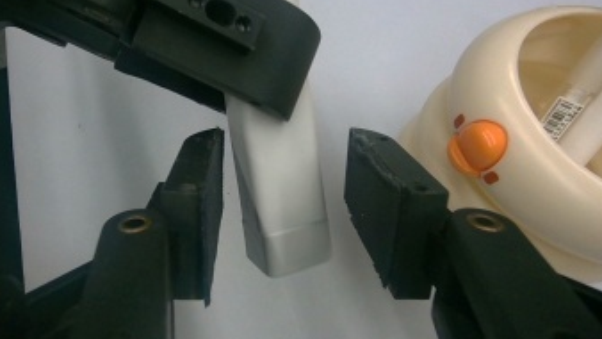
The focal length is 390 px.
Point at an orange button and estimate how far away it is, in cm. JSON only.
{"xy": [478, 145], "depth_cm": 12.8}
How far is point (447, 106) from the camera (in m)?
0.15
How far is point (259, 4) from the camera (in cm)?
7.1
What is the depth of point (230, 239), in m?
0.20
